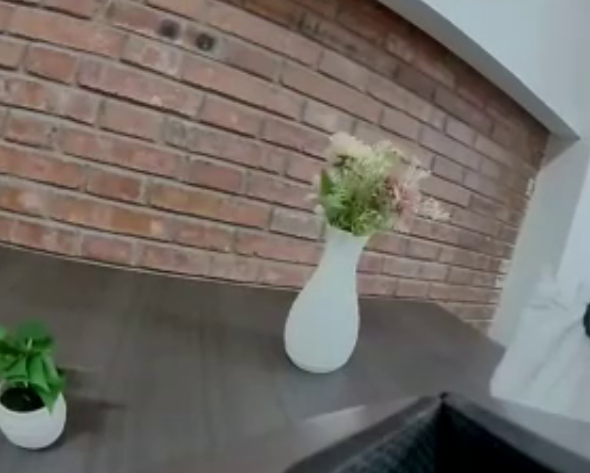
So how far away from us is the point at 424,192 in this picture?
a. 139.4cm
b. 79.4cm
b

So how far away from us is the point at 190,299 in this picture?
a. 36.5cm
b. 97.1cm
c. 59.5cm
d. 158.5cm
c

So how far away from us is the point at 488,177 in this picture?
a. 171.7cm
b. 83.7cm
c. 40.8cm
b

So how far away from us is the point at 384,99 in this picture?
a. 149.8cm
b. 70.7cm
b

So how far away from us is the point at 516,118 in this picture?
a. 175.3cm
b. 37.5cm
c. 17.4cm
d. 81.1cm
d

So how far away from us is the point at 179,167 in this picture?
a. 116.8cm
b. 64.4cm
b

